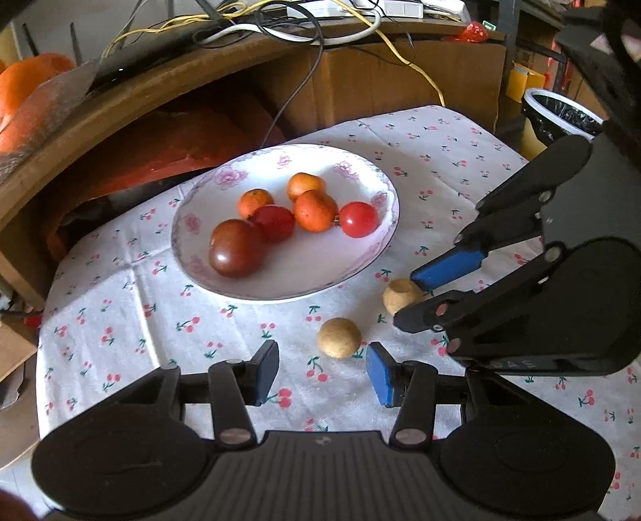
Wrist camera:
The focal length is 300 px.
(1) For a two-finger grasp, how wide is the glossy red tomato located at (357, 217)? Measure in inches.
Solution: I'd put it at 1.2 inches.
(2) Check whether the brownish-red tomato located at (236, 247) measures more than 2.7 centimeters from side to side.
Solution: yes
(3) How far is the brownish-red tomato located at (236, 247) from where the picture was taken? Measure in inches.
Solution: Approximately 7.7 inches.
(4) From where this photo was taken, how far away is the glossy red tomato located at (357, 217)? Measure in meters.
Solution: The glossy red tomato located at (357, 217) sits about 0.213 meters away.
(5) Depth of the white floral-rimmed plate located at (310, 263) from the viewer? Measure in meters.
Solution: It's 0.223 meters away.
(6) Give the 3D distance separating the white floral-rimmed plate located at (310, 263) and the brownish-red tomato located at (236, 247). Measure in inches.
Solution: I get 2.3 inches.
